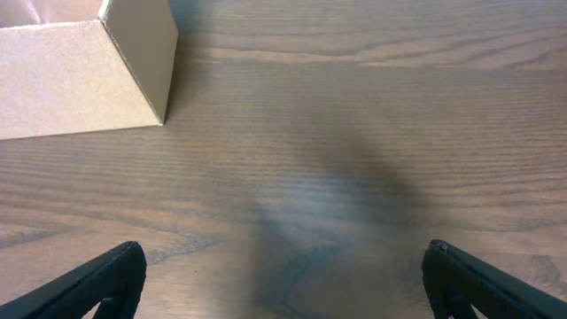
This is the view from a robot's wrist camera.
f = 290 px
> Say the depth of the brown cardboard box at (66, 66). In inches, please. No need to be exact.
7 inches
